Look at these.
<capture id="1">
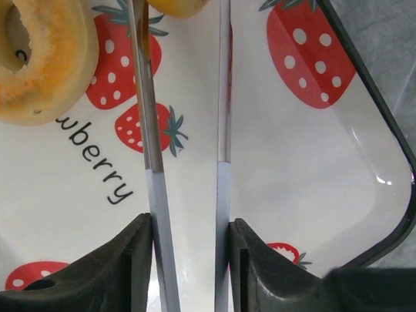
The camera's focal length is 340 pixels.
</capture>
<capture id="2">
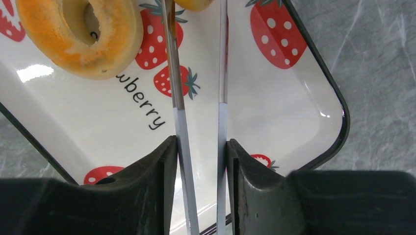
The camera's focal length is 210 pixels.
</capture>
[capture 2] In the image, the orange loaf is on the left.
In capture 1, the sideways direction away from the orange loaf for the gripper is right.
